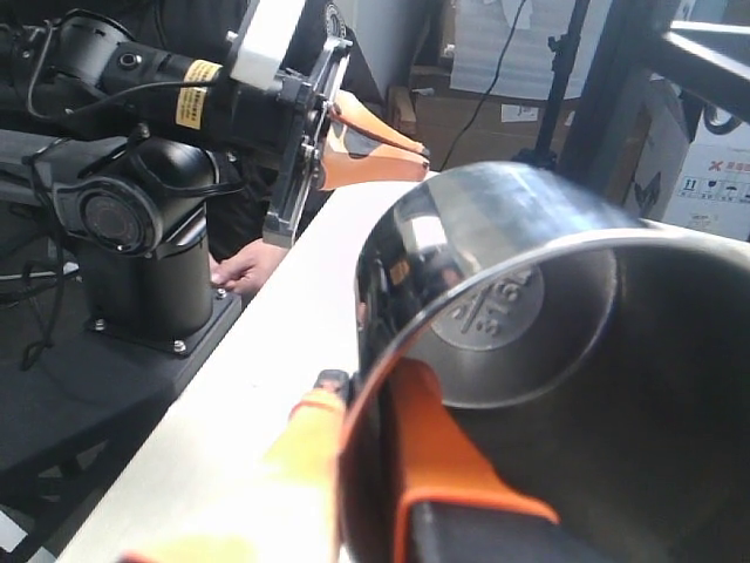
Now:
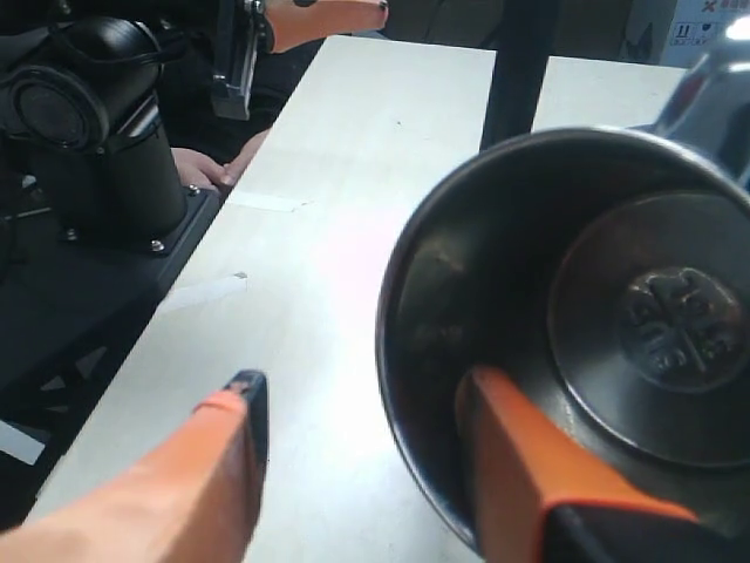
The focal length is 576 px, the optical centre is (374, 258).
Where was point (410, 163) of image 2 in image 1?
hidden
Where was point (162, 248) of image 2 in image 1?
[183, 348]
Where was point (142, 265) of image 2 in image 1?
[162, 364]
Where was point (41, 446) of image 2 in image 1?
[24, 534]
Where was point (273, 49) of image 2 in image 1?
[322, 187]
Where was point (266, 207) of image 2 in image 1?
[286, 316]
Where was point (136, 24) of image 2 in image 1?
[206, 153]
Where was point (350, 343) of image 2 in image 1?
hidden
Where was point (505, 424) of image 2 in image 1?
on the gripper
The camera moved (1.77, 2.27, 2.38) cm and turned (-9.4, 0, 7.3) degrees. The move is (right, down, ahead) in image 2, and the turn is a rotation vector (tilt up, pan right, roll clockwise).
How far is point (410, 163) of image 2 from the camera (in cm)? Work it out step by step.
Match in image 1: hidden, so can't triangulate
Estimated depth ≈ 59.0 cm
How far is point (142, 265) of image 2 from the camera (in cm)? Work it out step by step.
Match in image 1: (162, 364)
Lens distortion: small
Without the rotation = (162, 364) rotated by (9.4, 0, -7.3) degrees = (175, 294)
Disparity in x = 175 − 142 = 33 px
Pixels from centre = 175 − 374 = -199 px
Depth = (focal length × move right − pixels from centre × move ahead) / disparity = (576 × 1.77 − (-199) × 2.38) / 33 = (1019.52 − (-473.62)) / 33 = 1493.14 / 33 = 45.2 cm
